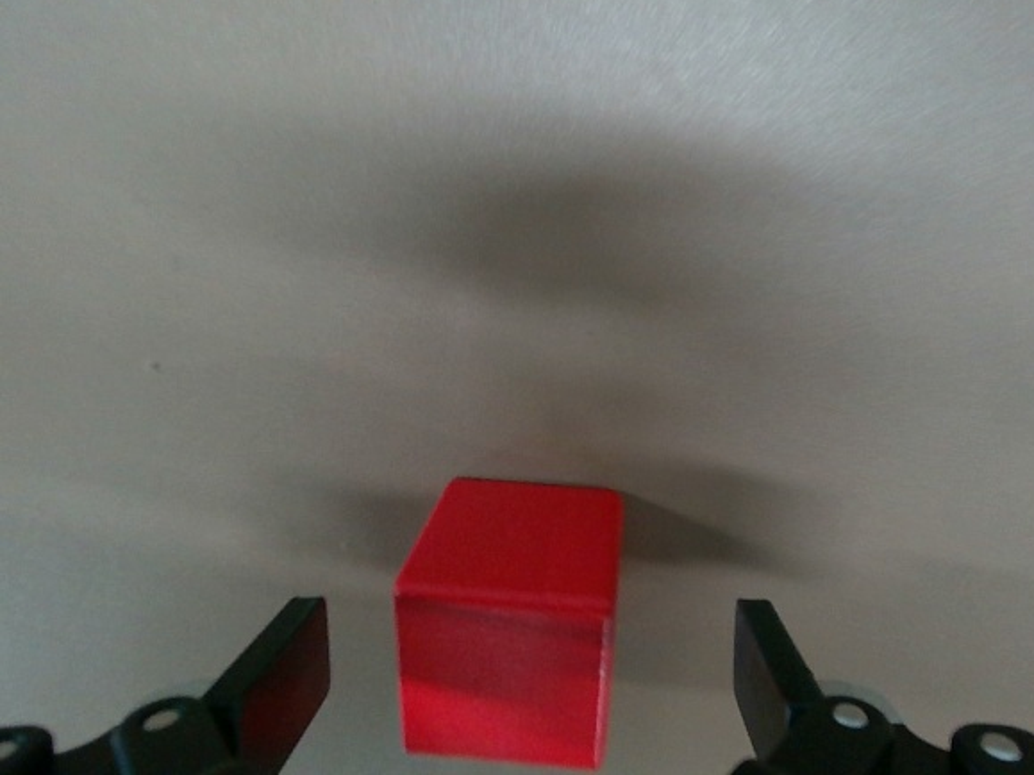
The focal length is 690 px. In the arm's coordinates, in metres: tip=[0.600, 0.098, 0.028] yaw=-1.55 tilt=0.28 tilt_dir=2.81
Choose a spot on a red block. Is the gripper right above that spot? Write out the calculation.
Red block: pixel (509, 643)
Where the gripper would land: (533, 615)
Error right in the image ≈ -0.004 m
Error up in the image ≈ -0.003 m
Image right, in the arm's axes = (cos(yaw), sin(yaw)) = (cos(-1.55), sin(-1.55)) = (0.021, -1.000)
Image up, in the arm's axes = (-sin(yaw), cos(yaw)) = (1.000, 0.021)
Move = error right * image right + error up * image up = -0.004 * (0.021, -1.000) + (-0.003) * (1.000, 0.021) = (-0.003, 0.004) m
Goal = tip + move = (0.600, 0.098) + (-0.003, 0.004) = (0.597, 0.102) m
Length of the move = sqrt((-0.003)^2 + 0.004^2) = 0.005 m
Lined up (within 0.02 m)? 0.005 < 0.02, so yes
